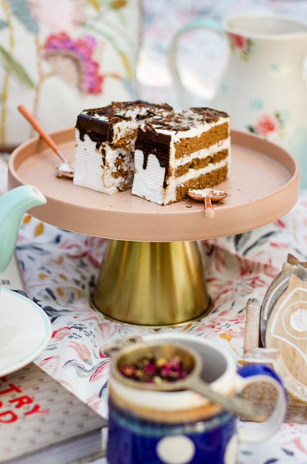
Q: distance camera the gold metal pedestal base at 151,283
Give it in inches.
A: ~30.8 inches
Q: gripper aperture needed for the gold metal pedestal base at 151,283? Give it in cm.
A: ~10.6 centimetres
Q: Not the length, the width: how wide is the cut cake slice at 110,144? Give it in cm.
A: ~6.3 centimetres
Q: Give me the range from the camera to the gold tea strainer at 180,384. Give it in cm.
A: ~50.1 centimetres
